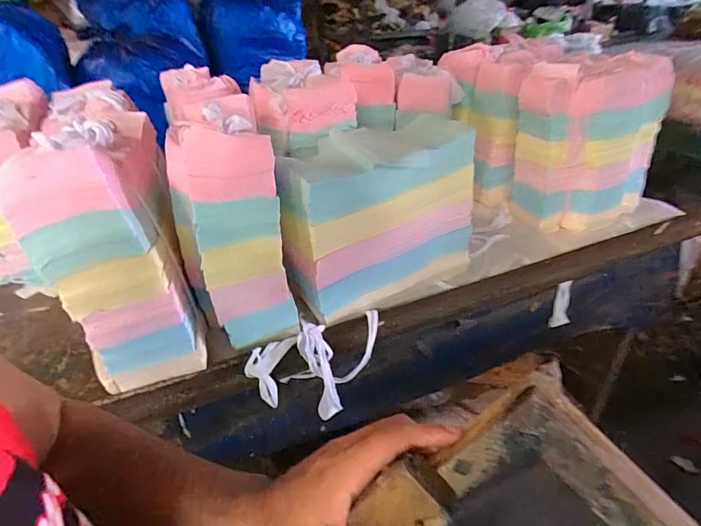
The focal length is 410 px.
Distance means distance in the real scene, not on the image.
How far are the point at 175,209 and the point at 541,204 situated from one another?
77.9cm

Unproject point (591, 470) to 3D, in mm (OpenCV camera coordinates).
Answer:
(133, 115, 223)

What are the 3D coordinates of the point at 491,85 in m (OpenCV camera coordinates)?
(0.355, -0.447, 1.020)

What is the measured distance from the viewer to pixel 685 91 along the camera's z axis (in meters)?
1.687

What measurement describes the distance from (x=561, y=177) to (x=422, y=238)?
40.7 centimetres

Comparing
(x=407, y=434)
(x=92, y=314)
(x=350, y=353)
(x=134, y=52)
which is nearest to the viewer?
(x=407, y=434)

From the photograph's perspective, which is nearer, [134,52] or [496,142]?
[496,142]

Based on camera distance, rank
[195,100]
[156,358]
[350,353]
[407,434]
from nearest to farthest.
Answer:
[407,434], [156,358], [350,353], [195,100]

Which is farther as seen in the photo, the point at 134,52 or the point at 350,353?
the point at 134,52

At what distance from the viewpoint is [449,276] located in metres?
0.799

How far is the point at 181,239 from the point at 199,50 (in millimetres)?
1825

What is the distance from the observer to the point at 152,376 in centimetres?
60.7

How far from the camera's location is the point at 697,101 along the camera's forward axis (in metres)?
1.674

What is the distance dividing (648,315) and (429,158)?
912 millimetres

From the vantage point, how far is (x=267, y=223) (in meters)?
0.556

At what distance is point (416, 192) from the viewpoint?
2.114ft

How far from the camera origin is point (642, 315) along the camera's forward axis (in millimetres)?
1116

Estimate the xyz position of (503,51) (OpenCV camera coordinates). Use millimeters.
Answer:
(403, -559, 1070)

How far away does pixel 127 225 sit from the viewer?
493 mm

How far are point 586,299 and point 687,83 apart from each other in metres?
1.422

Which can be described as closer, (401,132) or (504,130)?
(401,132)

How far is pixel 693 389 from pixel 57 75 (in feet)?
9.156

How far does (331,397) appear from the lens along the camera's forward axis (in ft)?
2.255
